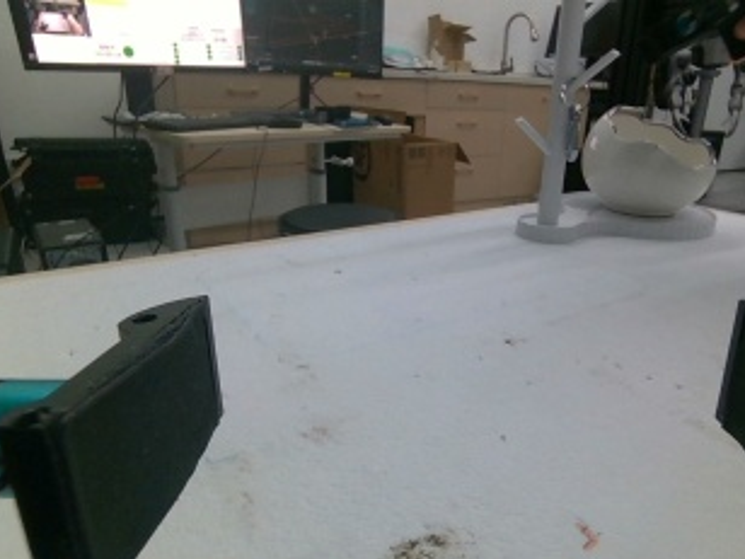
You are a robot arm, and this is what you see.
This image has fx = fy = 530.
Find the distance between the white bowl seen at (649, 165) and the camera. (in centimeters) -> 51.3 cm
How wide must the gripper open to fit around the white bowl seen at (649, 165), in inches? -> 4.9 in
